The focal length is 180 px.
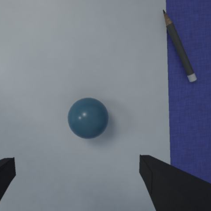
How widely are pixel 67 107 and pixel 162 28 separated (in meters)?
0.209

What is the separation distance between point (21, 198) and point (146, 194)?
24.9 centimetres

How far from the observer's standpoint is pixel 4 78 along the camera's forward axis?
0.302 m

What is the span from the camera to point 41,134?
32.4cm

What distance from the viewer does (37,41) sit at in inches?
11.62

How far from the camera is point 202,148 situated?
350 millimetres

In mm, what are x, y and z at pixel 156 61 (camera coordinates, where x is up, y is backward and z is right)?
(75, -313, 87)

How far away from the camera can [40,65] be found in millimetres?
302

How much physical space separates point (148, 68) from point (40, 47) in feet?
0.616

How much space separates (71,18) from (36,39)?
0.225 feet

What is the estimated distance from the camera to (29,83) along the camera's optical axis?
0.306 metres

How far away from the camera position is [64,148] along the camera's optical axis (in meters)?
0.332

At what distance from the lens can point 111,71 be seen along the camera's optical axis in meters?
0.311

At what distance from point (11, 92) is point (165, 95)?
272 millimetres

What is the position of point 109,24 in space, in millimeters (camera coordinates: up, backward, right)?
(133, -298, 6)

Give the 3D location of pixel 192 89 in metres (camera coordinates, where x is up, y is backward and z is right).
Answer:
(0.028, -0.328, 0.152)

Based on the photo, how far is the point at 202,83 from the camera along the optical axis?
0.327 metres
